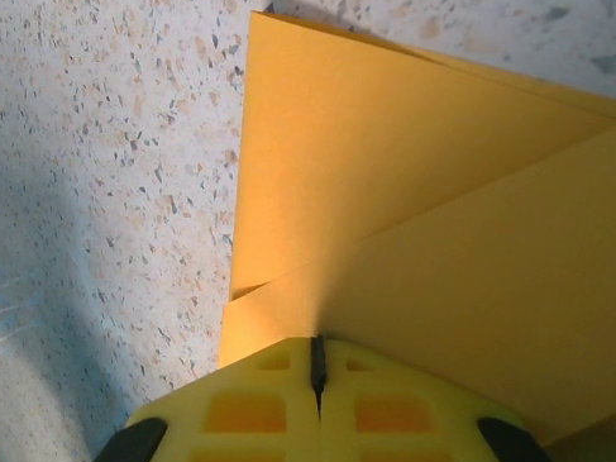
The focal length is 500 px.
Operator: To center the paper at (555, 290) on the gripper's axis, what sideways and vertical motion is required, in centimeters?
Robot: right 2.7 / up 3.5
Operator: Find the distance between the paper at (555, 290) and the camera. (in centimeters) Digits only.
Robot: 5.8
